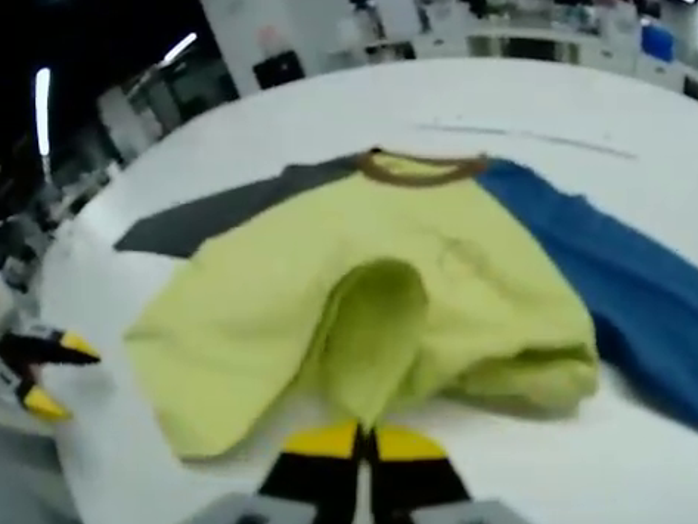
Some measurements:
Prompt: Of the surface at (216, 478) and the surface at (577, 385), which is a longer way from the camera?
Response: surface at (216, 478)

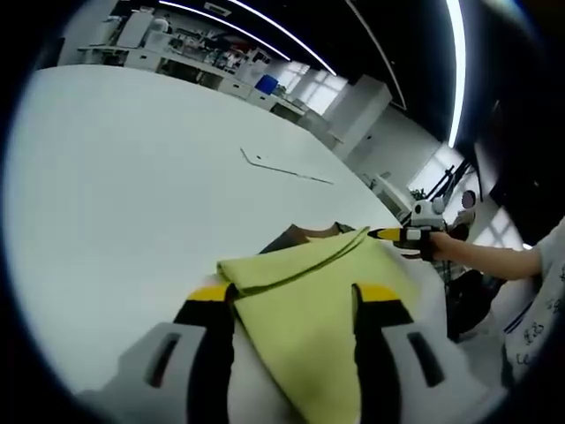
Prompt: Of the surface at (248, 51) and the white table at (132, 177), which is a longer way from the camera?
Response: surface at (248, 51)

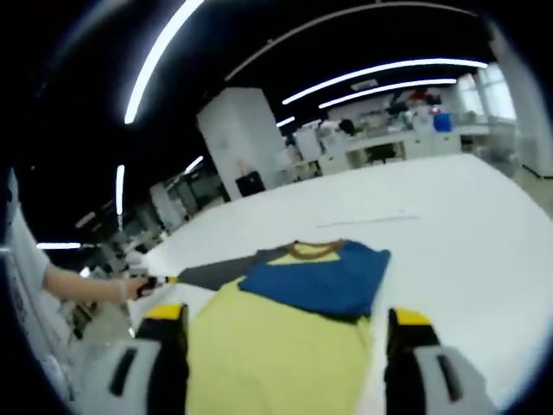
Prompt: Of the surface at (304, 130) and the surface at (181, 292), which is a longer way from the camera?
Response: surface at (304, 130)

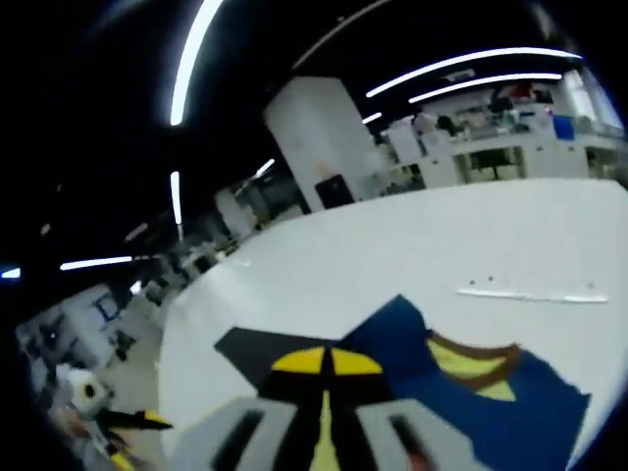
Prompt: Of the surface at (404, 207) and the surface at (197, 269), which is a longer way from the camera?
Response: surface at (197, 269)

